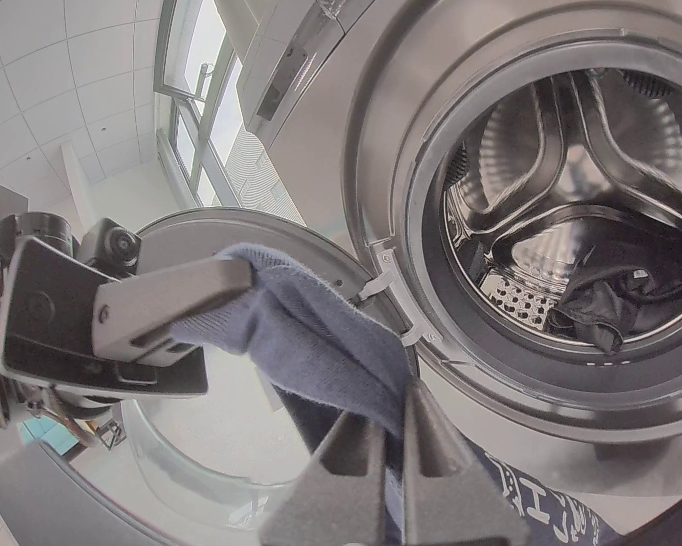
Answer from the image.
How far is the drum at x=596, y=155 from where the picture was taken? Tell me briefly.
The estimated depth of the drum at x=596, y=155 from the camera is 23 cm.
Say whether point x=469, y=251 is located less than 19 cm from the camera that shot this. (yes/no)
No
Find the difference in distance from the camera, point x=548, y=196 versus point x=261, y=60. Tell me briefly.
Point x=548, y=196 is more remote from the camera than point x=261, y=60 by 10 cm.
